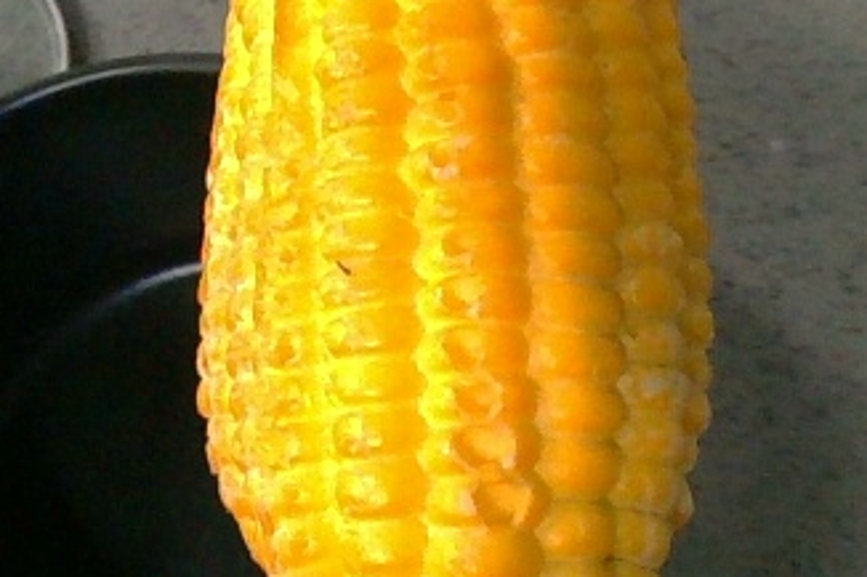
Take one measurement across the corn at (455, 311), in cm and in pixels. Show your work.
True size ≈ 4.4 cm
Edges: (200, 311), (711, 311)
Size in pixels = 711 - 200 = 511 px
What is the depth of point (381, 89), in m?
0.083
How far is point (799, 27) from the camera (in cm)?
34.1
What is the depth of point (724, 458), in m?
0.277
